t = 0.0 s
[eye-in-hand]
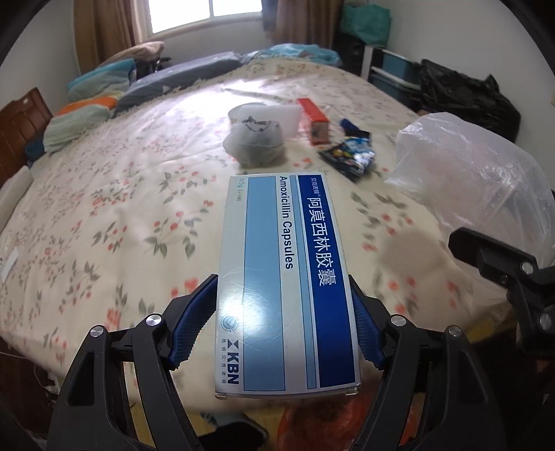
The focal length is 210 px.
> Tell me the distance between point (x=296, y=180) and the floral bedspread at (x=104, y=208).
Around 34.3 centimeters.
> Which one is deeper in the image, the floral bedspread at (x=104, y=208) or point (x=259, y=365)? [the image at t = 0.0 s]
The floral bedspread at (x=104, y=208).
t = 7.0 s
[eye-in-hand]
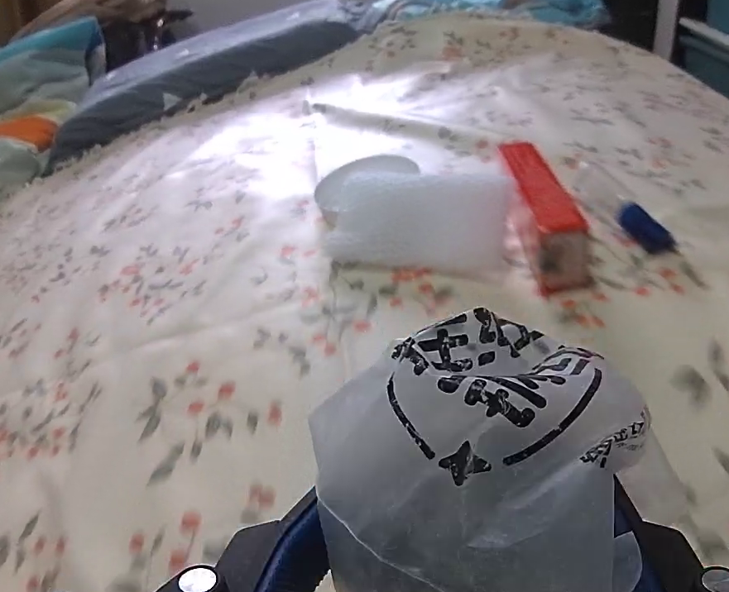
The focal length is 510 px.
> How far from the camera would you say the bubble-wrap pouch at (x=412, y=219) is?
Around 33.5 centimeters.
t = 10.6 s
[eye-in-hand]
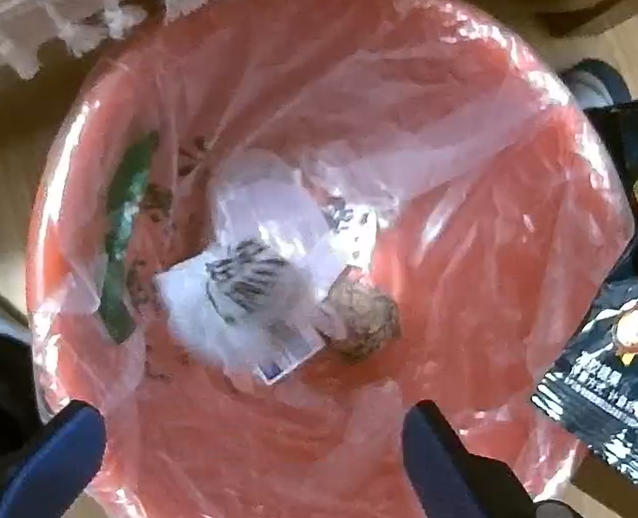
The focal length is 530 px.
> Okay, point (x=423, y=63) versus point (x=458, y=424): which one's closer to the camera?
Point (x=423, y=63).
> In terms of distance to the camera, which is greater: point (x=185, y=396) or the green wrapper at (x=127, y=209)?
Point (x=185, y=396).
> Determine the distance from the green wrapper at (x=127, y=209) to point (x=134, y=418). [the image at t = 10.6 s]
Around 10.7 centimeters.
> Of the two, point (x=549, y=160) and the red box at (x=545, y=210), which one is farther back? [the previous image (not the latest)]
Point (x=549, y=160).
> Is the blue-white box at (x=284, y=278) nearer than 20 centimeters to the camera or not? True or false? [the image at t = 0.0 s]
True.
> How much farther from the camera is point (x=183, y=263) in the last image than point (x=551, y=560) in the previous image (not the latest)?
32.9 centimeters.
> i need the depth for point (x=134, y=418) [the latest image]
Around 24.2 centimeters.
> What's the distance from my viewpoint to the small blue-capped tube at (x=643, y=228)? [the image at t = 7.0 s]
Around 30.6 centimeters.
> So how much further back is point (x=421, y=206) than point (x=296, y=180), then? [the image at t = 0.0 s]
Around 11.1 centimeters.
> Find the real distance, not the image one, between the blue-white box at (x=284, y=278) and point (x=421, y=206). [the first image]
Around 25.2 centimeters.
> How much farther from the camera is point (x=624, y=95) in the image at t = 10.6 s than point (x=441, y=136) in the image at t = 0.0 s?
45.1 centimeters.
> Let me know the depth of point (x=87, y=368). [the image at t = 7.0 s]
Around 34.1 centimeters.
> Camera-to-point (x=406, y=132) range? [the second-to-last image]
Around 51.4 centimeters.
